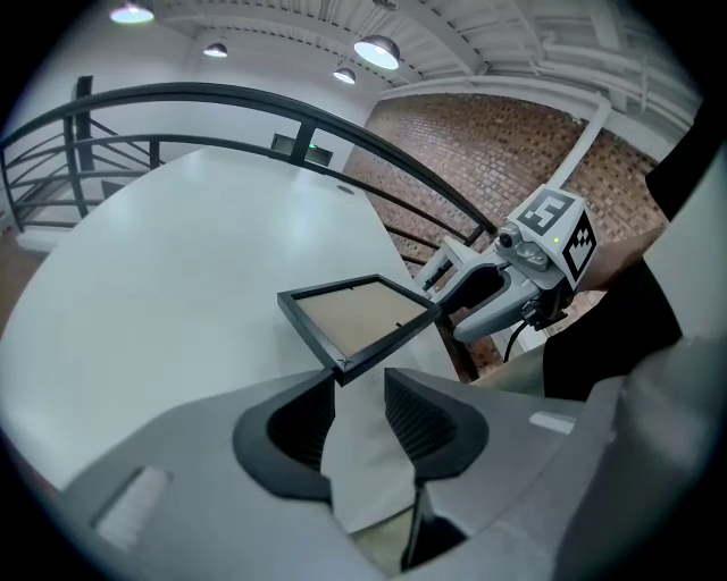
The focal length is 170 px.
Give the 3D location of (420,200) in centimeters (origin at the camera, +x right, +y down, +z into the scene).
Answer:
(76.6, -114.8, 208.9)

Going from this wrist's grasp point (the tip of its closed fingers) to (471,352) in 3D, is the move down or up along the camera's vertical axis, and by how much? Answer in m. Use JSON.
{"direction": "down", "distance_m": 0.521}

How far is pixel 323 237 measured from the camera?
29.1 centimetres

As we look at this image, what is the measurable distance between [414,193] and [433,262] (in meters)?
1.808

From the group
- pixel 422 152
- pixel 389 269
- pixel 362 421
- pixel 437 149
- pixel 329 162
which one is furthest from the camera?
pixel 329 162

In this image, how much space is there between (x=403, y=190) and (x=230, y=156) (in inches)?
99.96

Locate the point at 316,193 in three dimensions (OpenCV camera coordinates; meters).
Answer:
(-0.124, -0.246, 0.413)

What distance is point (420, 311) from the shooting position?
173 mm

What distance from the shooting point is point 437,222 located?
1079mm

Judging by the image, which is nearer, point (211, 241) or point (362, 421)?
point (362, 421)

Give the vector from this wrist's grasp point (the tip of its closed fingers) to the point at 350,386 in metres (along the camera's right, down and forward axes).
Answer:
(-0.020, 0.042, 0.040)

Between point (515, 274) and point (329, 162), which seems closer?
point (515, 274)

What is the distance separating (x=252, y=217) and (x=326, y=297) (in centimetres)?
21.1

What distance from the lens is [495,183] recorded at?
4.053 ft

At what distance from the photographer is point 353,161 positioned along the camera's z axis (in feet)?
14.436

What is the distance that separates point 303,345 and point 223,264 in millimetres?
134

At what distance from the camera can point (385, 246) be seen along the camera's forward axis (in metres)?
0.376

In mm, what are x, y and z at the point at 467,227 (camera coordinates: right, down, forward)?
(1033, -585, 1507)

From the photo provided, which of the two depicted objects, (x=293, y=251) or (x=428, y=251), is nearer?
(x=293, y=251)

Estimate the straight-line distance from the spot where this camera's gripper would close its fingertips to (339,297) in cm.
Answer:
7.2

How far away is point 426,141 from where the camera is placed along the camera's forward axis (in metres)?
2.017

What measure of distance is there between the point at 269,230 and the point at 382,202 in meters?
3.060

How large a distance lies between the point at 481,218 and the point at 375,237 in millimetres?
1189

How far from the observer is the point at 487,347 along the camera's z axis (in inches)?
46.50

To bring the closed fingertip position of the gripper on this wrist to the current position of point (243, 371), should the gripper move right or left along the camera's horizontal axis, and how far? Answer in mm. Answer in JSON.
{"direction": "left", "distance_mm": 107}

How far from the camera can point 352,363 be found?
0.108 metres

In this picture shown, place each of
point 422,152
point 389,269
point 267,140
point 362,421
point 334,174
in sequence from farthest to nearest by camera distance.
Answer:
point 267,140 > point 422,152 > point 334,174 > point 389,269 > point 362,421
